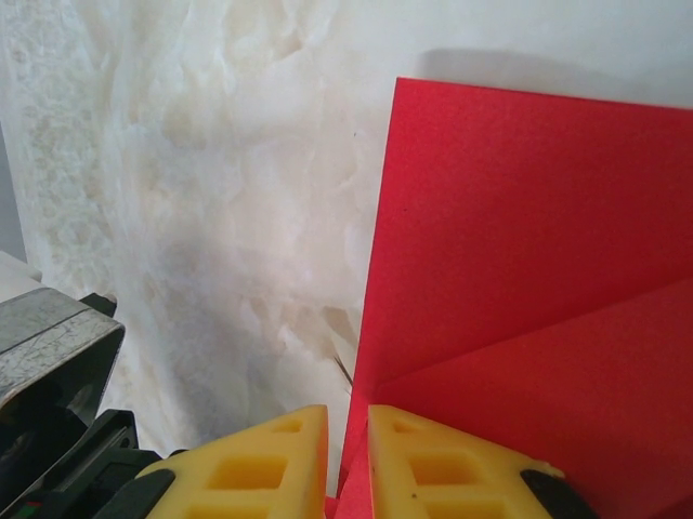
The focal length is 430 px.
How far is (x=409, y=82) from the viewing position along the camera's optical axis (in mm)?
80

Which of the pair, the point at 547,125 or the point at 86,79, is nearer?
the point at 547,125

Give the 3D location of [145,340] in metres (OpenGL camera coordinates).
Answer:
(-0.104, -0.039, -0.219)

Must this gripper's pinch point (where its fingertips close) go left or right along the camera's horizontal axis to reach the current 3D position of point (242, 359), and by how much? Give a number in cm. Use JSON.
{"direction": "left", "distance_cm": 3.7}

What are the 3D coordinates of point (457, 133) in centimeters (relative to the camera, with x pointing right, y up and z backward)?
(1.9, 2.3, -7.3)

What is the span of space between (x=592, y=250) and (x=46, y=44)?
32.0 centimetres

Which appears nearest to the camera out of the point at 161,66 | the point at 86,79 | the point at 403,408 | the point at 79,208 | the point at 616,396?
the point at 616,396

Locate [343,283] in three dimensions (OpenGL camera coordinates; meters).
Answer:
(-0.001, -0.005, -0.105)

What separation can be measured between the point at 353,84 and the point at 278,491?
7.9 centimetres

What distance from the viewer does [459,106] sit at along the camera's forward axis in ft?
0.24

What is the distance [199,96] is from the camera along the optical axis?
0.14 metres

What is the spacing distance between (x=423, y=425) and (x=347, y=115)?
0.219ft

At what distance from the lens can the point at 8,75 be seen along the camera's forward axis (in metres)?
0.35

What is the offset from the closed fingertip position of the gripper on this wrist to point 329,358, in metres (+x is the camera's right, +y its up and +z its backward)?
(-0.005, 0.010, -0.021)

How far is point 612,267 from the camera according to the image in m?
0.06

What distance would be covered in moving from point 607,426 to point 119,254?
229 millimetres

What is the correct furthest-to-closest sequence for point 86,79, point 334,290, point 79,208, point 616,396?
point 79,208
point 86,79
point 334,290
point 616,396

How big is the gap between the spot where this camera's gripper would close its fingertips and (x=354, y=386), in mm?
10

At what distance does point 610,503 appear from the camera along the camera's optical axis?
0.06m

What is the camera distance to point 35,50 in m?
0.28

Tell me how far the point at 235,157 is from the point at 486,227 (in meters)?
0.09

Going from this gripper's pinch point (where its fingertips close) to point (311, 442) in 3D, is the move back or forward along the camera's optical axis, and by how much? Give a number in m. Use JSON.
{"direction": "back", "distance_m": 0.021}

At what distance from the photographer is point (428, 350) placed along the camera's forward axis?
0.08m

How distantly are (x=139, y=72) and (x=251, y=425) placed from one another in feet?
0.47

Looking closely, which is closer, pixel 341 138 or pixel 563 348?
pixel 563 348

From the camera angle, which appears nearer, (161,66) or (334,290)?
(334,290)

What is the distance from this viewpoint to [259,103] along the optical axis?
0.12 m
